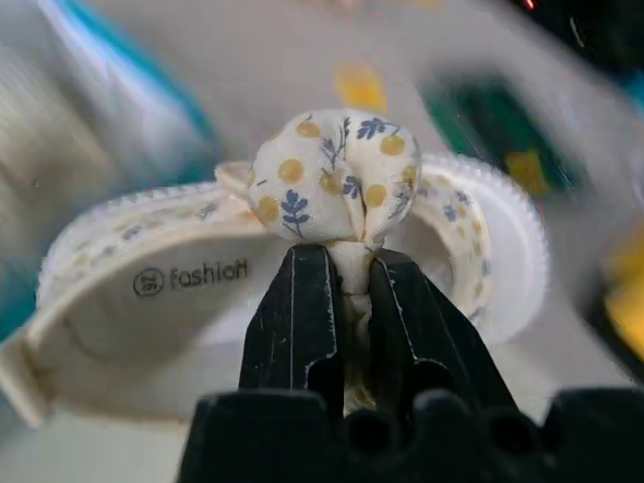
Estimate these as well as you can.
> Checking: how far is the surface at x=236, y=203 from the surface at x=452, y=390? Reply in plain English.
Best guess: 3.1 inches.
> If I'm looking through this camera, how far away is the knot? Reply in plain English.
Roughly 3.7 inches from the viewpoint.
